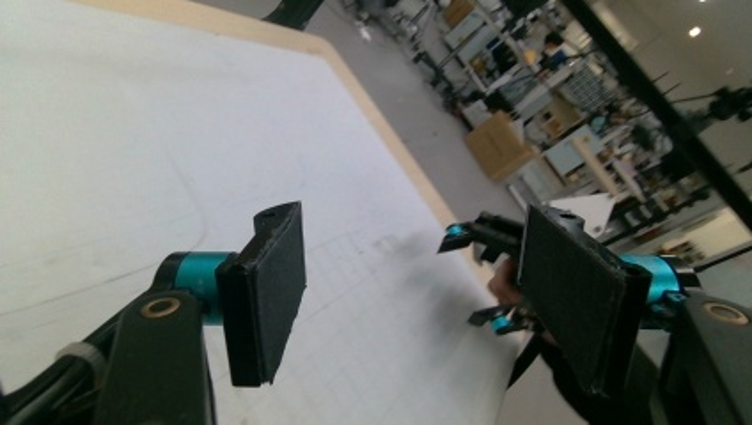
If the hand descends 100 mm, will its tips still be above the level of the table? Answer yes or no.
yes

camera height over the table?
It's 228 mm up.

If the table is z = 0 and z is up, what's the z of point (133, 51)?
Its height is 0 mm.

